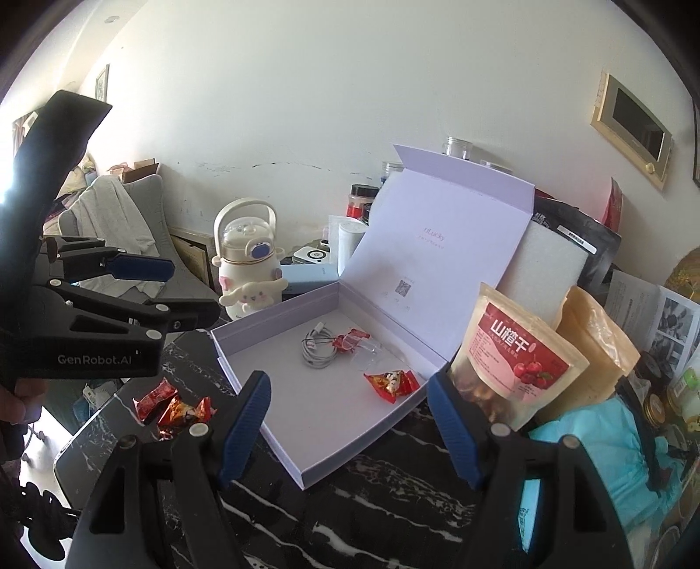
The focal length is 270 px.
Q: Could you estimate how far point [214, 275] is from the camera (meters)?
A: 0.986 meters.
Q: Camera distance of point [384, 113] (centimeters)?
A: 47.0 centimeters.
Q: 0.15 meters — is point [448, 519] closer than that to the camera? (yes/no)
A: No.
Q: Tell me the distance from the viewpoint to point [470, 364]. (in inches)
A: 10.8 inches.
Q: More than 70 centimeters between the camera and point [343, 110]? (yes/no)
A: No.
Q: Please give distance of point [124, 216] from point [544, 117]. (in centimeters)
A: 119.6 centimeters.
